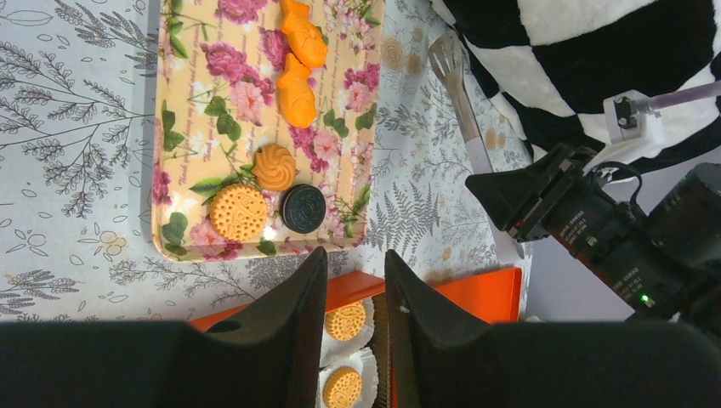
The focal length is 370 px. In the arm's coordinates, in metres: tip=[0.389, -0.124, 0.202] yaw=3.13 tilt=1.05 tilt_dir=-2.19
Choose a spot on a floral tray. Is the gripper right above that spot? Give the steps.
Floral tray: at (224, 46)
Going straight down, the gripper lands at: (187, 216)
Offset right in the image ~ 0.029 m
Offset up in the image ~ 0.134 m
Image right, in the arm's axes = (cos(yaw), sin(yaw)) = (cos(3.13), sin(3.13)) = (-1.000, 0.012)
Image up, in the arm's axes = (-sin(yaw), cos(yaw)) = (-0.012, -1.000)
Move = offset right * image right + offset up * image up = 0.029 * (-1.000, 0.012) + 0.134 * (-0.012, -1.000) = (-0.031, -0.134) m
New position = tip + move = (0.389, -0.124) + (-0.031, -0.134) = (0.358, -0.258) m
Length of the move = sqrt((-0.031)**2 + (-0.134)**2) = 0.138 m
Lined up (within 0.02 m)? 0.138 >= 0.02, so no
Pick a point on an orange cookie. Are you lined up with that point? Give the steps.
Orange cookie: at (239, 208)
Going straight down, the gripper lands at: (187, 216)
Offset right in the image ~ 0.037 m
Offset up in the image ~ 0.004 m
Image right, in the arm's axes = (cos(yaw), sin(yaw)) = (cos(3.13), sin(3.13)) = (-1.000, 0.012)
Image up, in the arm's axes = (-sin(yaw), cos(yaw)) = (-0.012, -1.000)
Move = offset right * image right + offset up * image up = 0.037 * (-1.000, 0.012) + 0.004 * (-0.012, -1.000) = (-0.037, -0.004) m
New position = tip + move = (0.389, -0.124) + (-0.037, -0.004) = (0.352, -0.128) m
Length of the move = sqrt((-0.037)**2 + (-0.004)**2) = 0.037 m
Lined up (within 0.02 m)? 0.037 >= 0.02, so no
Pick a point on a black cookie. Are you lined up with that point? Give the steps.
Black cookie: at (303, 200)
Going straight down, the gripper lands at: (187, 216)
Offset right in the image ~ 0.100 m
Offset up in the image ~ 0.009 m
Image right, in the arm's axes = (cos(yaw), sin(yaw)) = (cos(3.13), sin(3.13)) = (-1.000, 0.012)
Image up, in the arm's axes = (-sin(yaw), cos(yaw)) = (-0.012, -1.000)
Move = offset right * image right + offset up * image up = 0.100 * (-1.000, 0.012) + 0.009 * (-0.012, -1.000) = (-0.100, -0.008) m
New position = tip + move = (0.389, -0.124) + (-0.100, -0.008) = (0.289, -0.132) m
Length of the move = sqrt((-0.100)**2 + (-0.008)**2) = 0.100 m
Lined up (within 0.02 m)? 0.100 >= 0.02, so no
